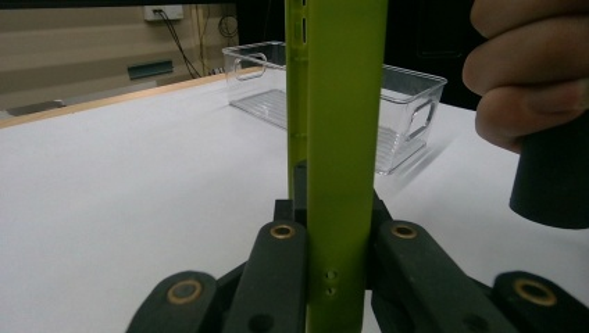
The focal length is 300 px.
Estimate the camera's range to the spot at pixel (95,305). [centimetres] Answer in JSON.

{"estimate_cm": 16}

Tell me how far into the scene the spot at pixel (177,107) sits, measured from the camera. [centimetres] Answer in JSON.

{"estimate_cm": 41}

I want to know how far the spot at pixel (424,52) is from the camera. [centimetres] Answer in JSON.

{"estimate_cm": 13}

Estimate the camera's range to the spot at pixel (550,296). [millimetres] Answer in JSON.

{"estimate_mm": 54}

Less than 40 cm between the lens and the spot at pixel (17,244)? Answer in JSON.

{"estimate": true}

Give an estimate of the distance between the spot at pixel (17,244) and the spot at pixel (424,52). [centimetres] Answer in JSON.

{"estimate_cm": 27}

